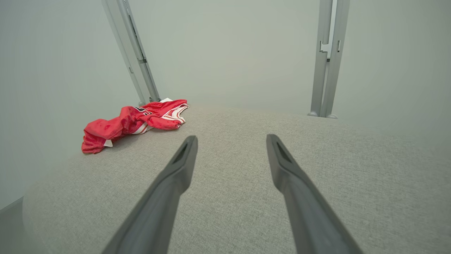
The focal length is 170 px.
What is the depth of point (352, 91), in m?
0.583
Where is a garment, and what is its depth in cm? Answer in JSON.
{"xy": [146, 115], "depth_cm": 48.2}
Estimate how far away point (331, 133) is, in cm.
33.4
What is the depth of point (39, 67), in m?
0.725
